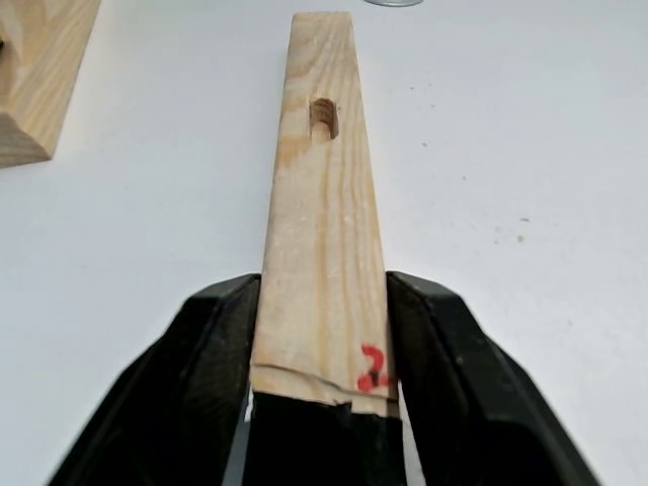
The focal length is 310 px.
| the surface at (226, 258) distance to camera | 4.5in |
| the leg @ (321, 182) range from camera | 4.3in |
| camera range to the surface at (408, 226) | 4.9in |
